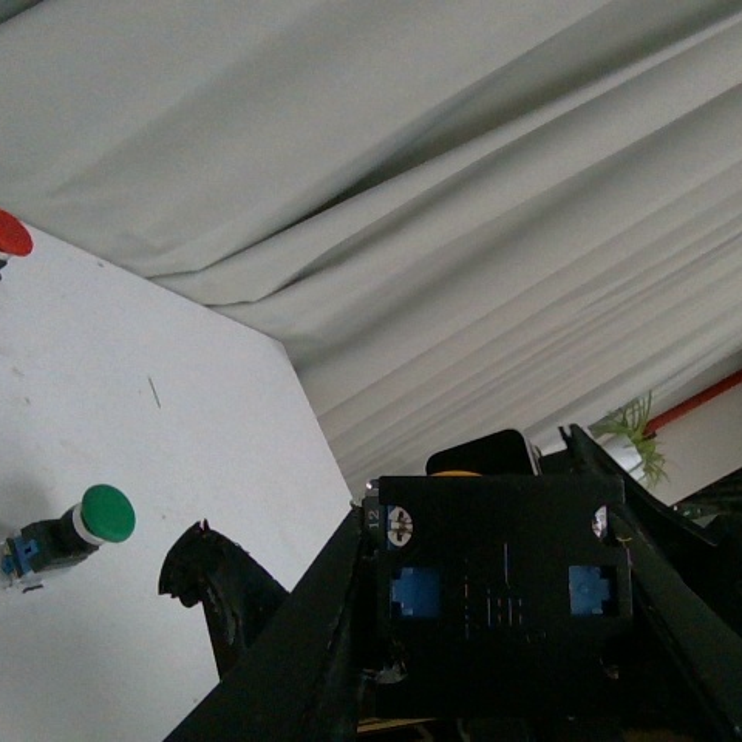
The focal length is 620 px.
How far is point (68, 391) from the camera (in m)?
0.497
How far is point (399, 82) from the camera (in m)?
0.573
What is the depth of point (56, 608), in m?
0.385
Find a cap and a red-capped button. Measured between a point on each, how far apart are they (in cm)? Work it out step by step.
Cap: at (105, 509), depth ~ 36.2 cm
Red-capped button: at (3, 231), depth ~ 41.1 cm
Difference across the image ~ 20.0 cm
Depth difference = 41.1 - 36.2 = 4.9 cm
Total distance = sqrt(difference across the image**2 + depth difference**2) = sqrt(20.0**2 + 4.9**2) = 20.6 cm
